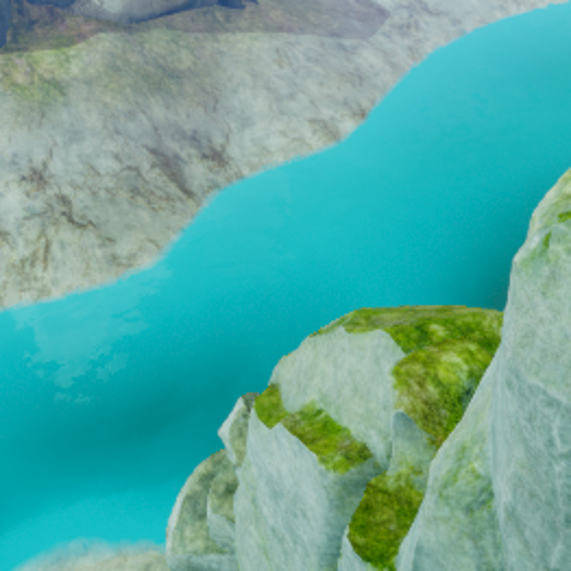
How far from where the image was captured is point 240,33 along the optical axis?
32.8 metres

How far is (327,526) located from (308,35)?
28.9 m

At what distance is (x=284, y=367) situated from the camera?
1234 cm

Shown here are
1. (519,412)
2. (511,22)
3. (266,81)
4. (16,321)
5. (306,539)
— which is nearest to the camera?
(519,412)

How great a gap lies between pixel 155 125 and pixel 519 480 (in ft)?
89.2

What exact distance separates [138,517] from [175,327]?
8199mm

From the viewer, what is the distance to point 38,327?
81.1 ft

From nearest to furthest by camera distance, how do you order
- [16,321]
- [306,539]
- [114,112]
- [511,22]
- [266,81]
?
1. [306,539]
2. [16,321]
3. [114,112]
4. [266,81]
5. [511,22]

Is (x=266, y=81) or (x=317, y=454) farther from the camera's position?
(x=266, y=81)

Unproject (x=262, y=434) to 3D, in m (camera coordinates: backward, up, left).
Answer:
(-11.98, -2.44, 0.48)

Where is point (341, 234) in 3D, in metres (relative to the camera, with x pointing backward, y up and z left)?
(-27.65, 2.06, -1.93)

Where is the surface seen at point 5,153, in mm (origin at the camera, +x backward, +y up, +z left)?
(-25891, 5235, 11158)

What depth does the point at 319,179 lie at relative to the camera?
30.1 meters

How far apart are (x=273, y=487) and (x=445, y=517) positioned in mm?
7075

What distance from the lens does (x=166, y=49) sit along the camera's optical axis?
3044 cm

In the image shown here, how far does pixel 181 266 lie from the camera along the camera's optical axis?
2640 cm

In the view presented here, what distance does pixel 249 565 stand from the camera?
1321 cm

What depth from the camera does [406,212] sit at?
29.1 meters

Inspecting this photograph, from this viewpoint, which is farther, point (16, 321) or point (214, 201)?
point (214, 201)

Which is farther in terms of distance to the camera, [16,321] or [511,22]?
[511,22]

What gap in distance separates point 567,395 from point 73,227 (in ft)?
81.3

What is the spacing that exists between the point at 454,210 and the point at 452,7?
15.9 meters

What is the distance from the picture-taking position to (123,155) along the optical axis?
27.7 meters
